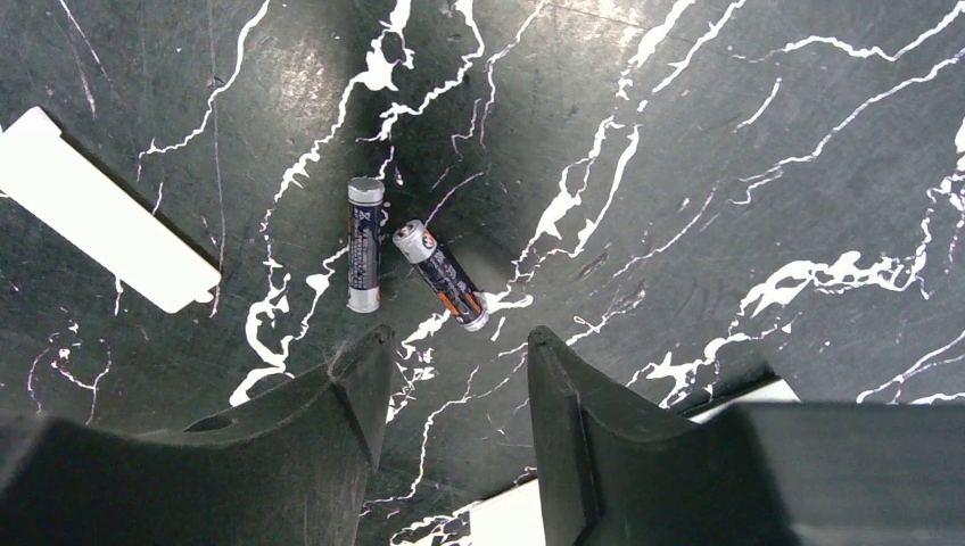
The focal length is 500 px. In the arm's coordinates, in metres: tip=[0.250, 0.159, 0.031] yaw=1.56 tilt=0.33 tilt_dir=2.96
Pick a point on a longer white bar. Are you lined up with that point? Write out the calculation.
Longer white bar: pixel (51, 181)
Going straight down, the gripper lands at: (456, 313)
Gap right in the picture ≈ -0.108 m
Gap up in the picture ≈ 0.045 m
Picture right, in the arm's axes = (cos(yaw), sin(yaw)) = (cos(1.56), sin(1.56)) = (0.011, 1.000)
Picture up, in the arm's axes = (-sin(yaw), cos(yaw)) = (-1.000, 0.011)
Move = gap right × picture right + gap up × picture up = -0.108 × (0.011, 1.000) + 0.045 × (-1.000, 0.011) = (-0.046, -0.108) m
Goal = tip + move = (0.250, 0.159) + (-0.046, -0.108) = (0.204, 0.051) m
Distance to move = √((-0.046)² + (-0.108)²) = 0.117 m
Lined up (within 0.02 m)? 0.117 ≥ 0.02, so no
